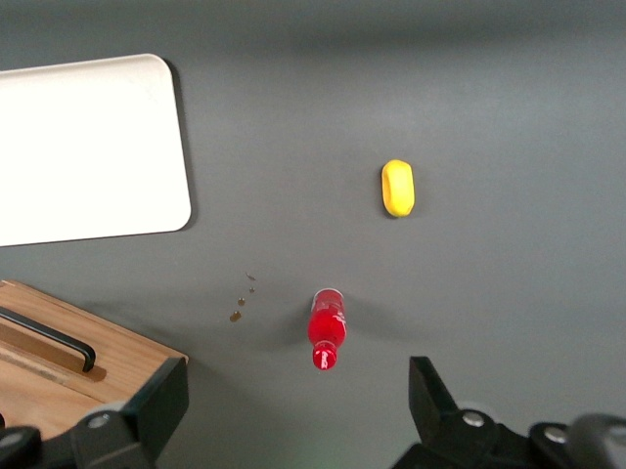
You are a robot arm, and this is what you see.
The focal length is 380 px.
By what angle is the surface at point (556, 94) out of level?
roughly 0 degrees
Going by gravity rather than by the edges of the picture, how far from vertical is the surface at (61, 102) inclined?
roughly 90 degrees
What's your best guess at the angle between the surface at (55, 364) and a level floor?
roughly 89 degrees
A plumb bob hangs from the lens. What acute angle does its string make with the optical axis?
roughly 10 degrees
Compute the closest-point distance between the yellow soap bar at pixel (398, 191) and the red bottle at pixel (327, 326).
roughly 0.143 m
